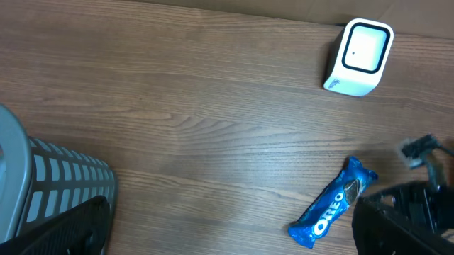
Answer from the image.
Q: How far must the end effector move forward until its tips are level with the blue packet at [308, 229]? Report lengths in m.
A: 0.209 m
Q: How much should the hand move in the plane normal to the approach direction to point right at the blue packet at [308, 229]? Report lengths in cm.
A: 13.8 cm to the right and 26.1 cm down
